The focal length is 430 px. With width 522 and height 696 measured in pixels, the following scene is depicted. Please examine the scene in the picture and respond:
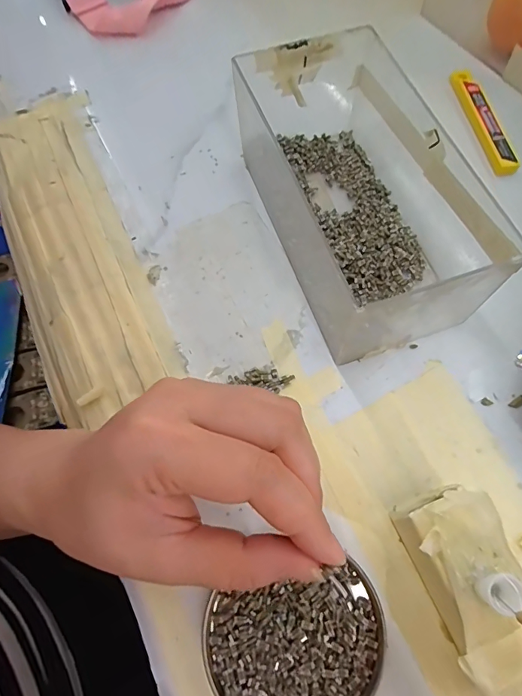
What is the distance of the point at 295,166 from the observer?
298 millimetres

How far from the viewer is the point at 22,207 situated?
0.962 ft

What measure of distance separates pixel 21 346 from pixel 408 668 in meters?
0.545

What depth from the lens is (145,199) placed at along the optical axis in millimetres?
301

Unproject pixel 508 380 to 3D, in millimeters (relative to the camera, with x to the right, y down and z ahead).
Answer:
(143, 19, 243)

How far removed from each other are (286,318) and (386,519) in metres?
0.125

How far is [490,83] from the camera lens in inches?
13.19

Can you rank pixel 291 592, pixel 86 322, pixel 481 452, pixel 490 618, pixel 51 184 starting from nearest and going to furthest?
1. pixel 490 618
2. pixel 291 592
3. pixel 481 452
4. pixel 86 322
5. pixel 51 184

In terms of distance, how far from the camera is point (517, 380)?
0.242m

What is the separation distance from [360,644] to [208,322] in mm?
181

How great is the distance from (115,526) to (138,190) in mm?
232

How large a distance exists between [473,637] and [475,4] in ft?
1.645

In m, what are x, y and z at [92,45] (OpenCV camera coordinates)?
(-0.144, -0.259, 0.378)

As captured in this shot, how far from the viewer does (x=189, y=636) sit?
197 mm

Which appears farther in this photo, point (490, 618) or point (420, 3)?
point (420, 3)

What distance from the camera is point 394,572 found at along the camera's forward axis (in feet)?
0.676

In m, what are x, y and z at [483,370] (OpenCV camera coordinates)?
(0.130, 0.013, 0.245)

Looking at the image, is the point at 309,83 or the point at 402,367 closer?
the point at 402,367

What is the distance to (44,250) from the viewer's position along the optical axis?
0.281 meters

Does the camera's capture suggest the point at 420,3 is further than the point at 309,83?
Yes

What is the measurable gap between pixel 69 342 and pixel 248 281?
0.113 metres

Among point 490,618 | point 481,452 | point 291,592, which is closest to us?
point 490,618

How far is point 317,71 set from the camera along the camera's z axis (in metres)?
0.272
